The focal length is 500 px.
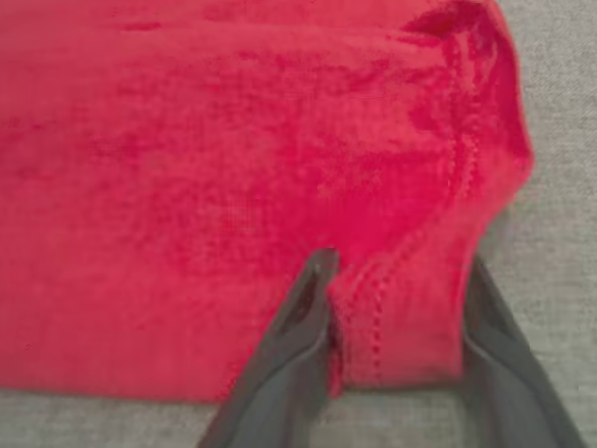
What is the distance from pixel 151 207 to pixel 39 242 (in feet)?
0.07

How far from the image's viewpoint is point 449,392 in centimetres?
8.2

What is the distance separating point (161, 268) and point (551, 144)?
8.9 cm

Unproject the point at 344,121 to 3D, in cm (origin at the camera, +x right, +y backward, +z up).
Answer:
(0.9, -10.2, 2.1)

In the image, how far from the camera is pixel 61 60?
11.8 cm

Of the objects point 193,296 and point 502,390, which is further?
point 193,296

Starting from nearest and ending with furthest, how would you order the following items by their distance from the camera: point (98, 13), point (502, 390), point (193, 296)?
point (502, 390)
point (193, 296)
point (98, 13)

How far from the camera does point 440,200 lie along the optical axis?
0.298 feet

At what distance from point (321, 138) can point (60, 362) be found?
2.36 inches

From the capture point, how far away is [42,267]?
0.10 metres

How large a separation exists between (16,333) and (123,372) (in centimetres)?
2.0

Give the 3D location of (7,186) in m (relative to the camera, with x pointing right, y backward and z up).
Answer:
(-0.055, -0.105, 0.007)

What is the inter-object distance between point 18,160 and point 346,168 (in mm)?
64

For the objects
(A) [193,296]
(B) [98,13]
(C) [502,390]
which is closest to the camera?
(C) [502,390]

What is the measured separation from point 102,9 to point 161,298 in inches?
3.30

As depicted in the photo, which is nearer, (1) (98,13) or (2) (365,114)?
(2) (365,114)

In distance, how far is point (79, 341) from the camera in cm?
9.1

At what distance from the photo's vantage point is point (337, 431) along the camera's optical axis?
0.08 meters

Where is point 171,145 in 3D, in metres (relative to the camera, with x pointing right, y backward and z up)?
(-0.025, -0.105, 0.016)

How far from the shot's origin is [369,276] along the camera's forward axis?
0.08 metres

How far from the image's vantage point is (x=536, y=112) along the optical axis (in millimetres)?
117

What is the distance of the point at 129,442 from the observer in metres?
0.09
